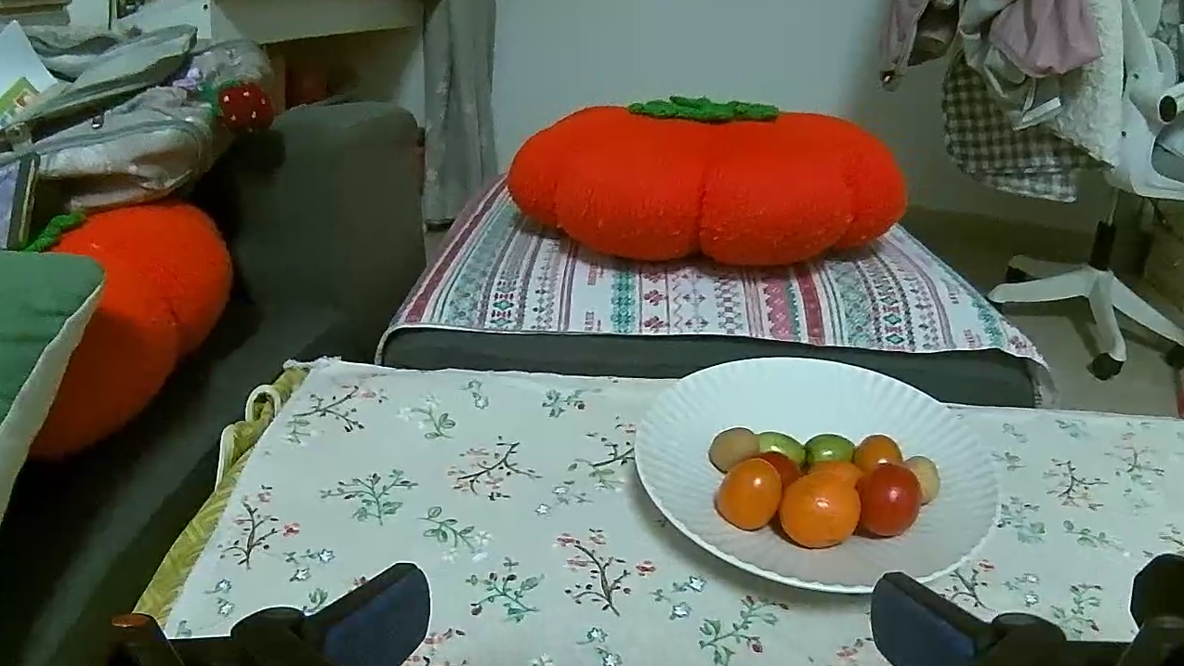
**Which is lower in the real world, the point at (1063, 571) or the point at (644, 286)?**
The point at (1063, 571)

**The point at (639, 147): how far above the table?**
Roughly 0.148 m

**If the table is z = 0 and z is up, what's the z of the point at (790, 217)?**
Roughly 0.114 m

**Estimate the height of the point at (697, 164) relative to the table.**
Roughly 0.142 m

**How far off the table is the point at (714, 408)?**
Roughly 0.025 m

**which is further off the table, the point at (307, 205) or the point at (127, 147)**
The point at (127, 147)

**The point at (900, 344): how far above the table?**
Roughly 0.025 m

